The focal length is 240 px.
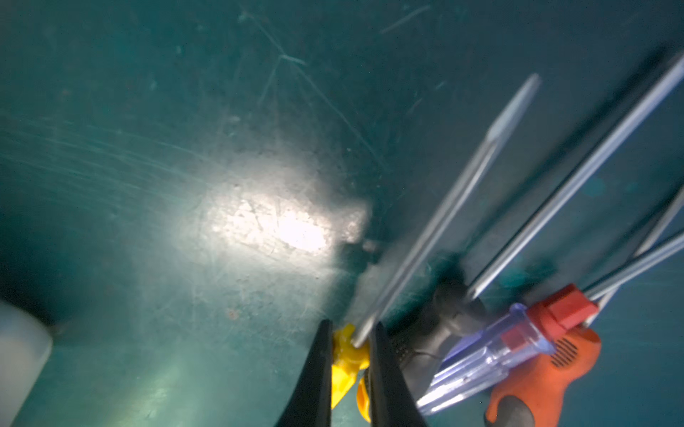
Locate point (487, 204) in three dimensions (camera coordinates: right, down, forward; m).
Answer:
(0.058, -0.001, 0.094)

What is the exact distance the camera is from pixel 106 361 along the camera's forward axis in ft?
0.501

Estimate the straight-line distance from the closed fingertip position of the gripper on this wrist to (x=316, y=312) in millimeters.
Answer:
35

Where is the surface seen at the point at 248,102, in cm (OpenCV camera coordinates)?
(-3.1, -3.3, 8.2)

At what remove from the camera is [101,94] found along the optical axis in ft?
0.271

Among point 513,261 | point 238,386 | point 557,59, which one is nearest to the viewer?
point 557,59

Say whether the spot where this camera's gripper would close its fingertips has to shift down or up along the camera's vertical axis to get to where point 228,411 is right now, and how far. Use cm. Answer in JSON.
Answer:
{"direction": "down", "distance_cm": 8.8}

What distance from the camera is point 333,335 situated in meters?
0.088

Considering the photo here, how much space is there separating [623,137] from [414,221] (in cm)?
7.3

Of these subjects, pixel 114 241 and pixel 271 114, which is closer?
pixel 271 114

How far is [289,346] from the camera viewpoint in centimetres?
13.8

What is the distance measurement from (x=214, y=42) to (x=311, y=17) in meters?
0.031

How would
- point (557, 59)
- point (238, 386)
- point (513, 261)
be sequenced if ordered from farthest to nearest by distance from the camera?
point (238, 386)
point (513, 261)
point (557, 59)

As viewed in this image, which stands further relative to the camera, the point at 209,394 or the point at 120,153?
the point at 209,394

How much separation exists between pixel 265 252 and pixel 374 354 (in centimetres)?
6.1

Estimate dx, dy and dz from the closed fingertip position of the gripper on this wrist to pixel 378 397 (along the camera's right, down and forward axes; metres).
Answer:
(0.005, -0.006, -0.033)

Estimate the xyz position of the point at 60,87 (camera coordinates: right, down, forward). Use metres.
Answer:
(-0.096, -0.038, 0.082)

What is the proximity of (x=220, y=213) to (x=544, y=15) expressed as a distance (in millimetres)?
126

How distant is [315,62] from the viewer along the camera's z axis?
0.076 meters

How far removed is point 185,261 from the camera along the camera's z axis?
0.113 metres

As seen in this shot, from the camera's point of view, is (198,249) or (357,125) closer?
(357,125)

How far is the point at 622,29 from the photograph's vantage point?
0.069 m

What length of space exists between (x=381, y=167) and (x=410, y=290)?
6.0 centimetres

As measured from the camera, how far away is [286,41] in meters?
0.073

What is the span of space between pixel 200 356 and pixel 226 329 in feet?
0.109

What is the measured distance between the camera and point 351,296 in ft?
0.390

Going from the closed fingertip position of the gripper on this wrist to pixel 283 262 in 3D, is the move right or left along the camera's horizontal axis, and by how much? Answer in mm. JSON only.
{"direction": "left", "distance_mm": 31}
